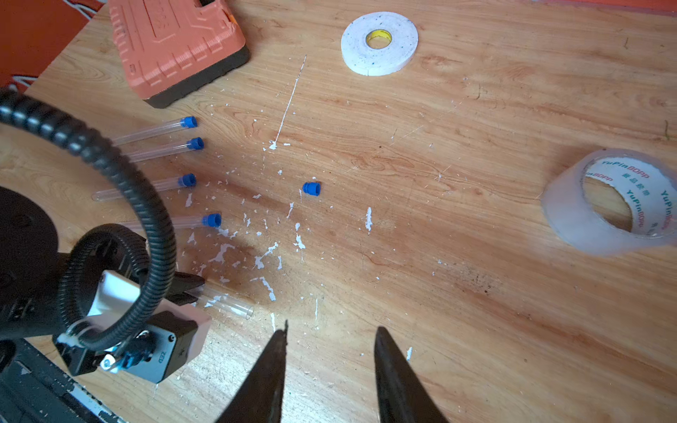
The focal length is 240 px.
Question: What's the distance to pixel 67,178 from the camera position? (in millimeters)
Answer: 380mm

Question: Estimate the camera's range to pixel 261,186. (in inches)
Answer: 13.0in

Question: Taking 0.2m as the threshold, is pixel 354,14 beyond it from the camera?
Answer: yes

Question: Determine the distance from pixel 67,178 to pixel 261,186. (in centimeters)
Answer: 33.1cm

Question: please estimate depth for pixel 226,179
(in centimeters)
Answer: 34.2cm

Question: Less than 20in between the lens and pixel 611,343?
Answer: yes

